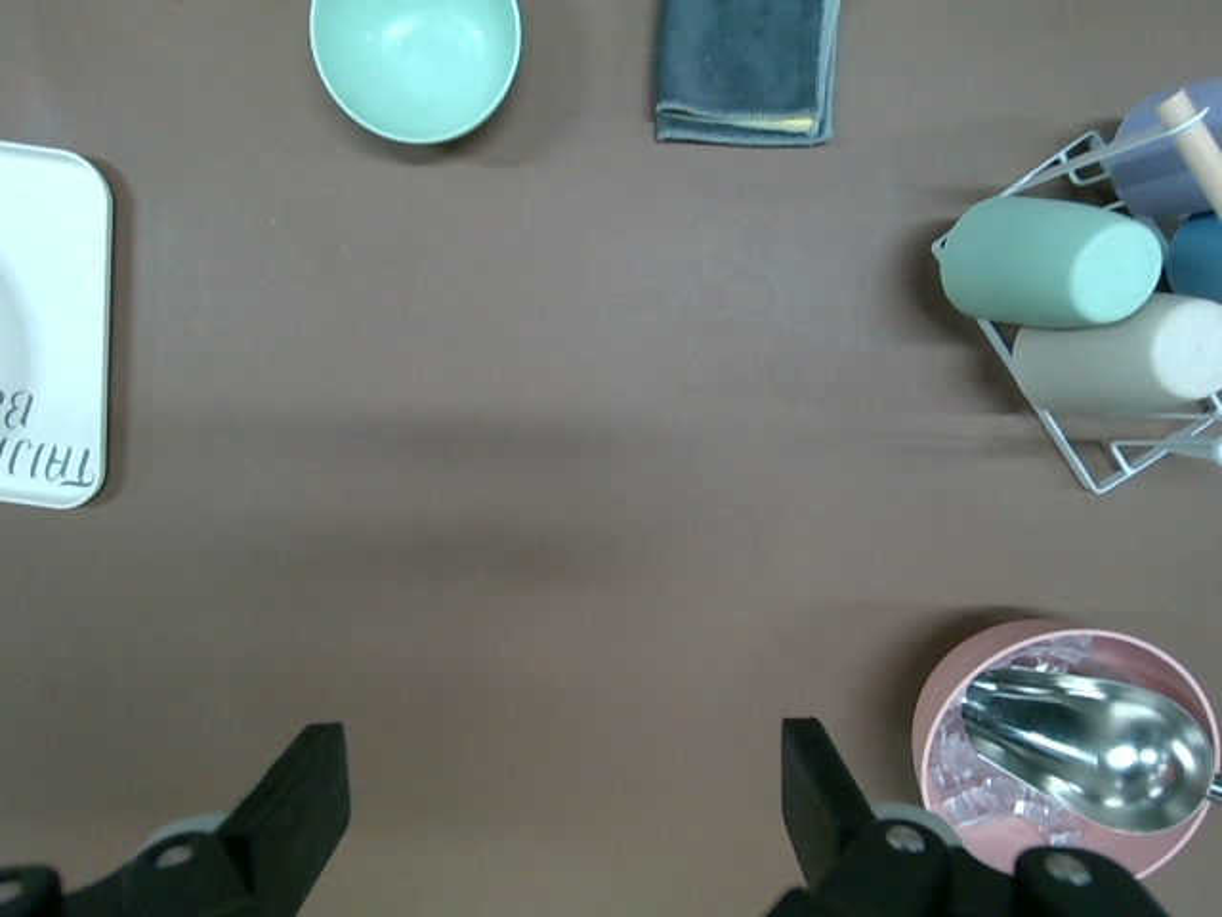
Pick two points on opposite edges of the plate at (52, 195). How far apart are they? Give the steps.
True size ≈ 26.6 cm
Edges: (56, 149), (56, 507)
Size in pixels = 507 - 149 = 358 px
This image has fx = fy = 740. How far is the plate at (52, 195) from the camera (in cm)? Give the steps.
Distance = focal length × true size / size in pixels = 740 × 26.6 / 358 = 55.0 cm
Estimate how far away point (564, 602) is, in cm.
57.8
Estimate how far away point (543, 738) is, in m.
0.595
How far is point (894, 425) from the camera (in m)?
0.550
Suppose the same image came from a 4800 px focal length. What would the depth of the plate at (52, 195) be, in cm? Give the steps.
Distance = focal length × true size / size in pixels = 4800 × 26.6 / 358 = 356.6 cm
